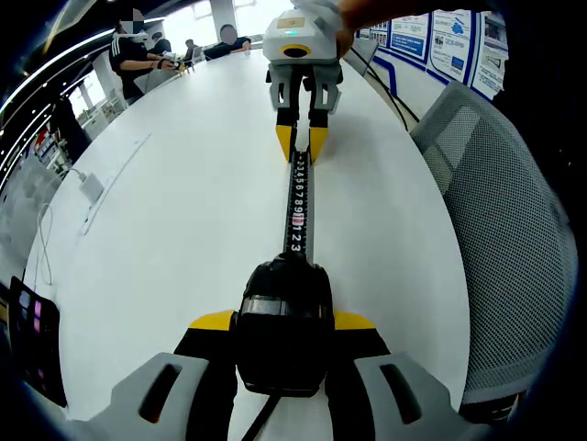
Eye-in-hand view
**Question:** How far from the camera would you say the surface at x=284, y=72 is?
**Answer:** about 18.3 centimeters

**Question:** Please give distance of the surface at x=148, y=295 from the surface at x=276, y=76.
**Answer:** about 29.3 centimeters

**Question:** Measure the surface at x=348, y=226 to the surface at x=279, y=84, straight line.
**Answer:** about 18.9 centimeters

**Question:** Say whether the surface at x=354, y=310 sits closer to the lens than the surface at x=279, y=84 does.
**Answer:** yes

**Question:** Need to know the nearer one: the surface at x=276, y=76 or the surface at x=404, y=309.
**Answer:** the surface at x=404, y=309

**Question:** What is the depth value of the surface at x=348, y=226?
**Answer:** about 19.8 centimeters

